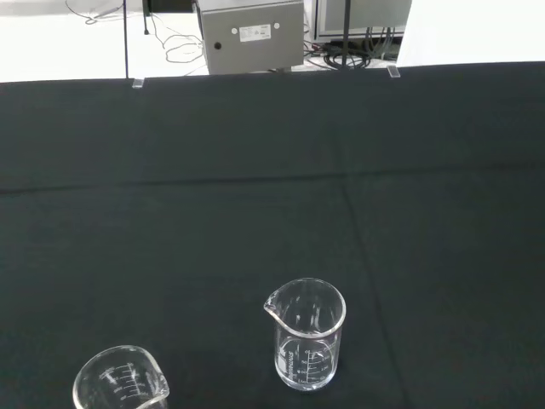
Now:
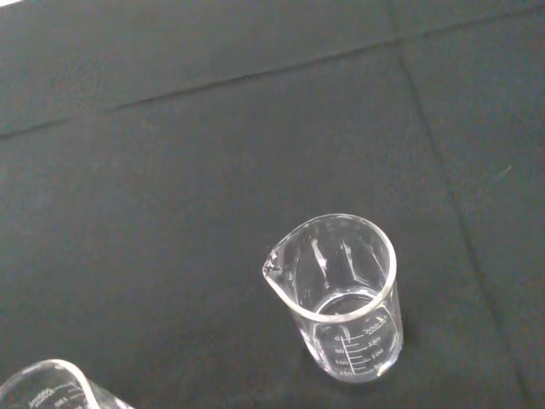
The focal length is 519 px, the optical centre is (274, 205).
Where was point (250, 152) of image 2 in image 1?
[235, 231]
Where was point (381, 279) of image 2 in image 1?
[331, 325]
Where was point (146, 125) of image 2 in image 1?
[154, 200]
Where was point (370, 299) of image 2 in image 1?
[319, 337]
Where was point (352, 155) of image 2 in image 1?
[308, 245]
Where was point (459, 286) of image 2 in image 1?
[373, 337]
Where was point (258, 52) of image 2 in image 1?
[242, 161]
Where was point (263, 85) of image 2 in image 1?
[246, 185]
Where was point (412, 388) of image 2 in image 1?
[341, 396]
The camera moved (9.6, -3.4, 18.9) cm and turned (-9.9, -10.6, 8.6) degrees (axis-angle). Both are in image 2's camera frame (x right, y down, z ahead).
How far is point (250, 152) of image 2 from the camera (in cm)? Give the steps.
In image 1: (235, 231)
Lens distortion: small
Corrected for the turn = (235, 231) rotated by (9.9, 10.6, -8.6) degrees = (329, 139)
Parallax in x = 329 − 250 = 79 px
Pixels from centre = 329 − 274 = 55 px
Depth = (focal length × move right − pixels from centre × move ahead) / parallax = (519 × 9.6 − 55 × 18.9) / 79 = (4982.4 − 1039.5) / 79 = 3942.9 / 79 = 49.9 cm
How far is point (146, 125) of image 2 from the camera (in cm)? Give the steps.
In image 1: (154, 200)
Lens distortion: small
Corrected for the turn = (154, 200) rotated by (9.9, 10.6, -8.6) degrees = (245, 121)
Parallax in x = 245 − 146 = 99 px
Pixels from centre = 245 − 274 = -29 px
Depth = (focal length × move right − pixels from centre × move ahead) / parallax = (519 × 9.6 − (-29) × 18.9) / 99 = (4982.4 − (-548.1)) / 99 = 5530.5 / 99 = 55.9 cm
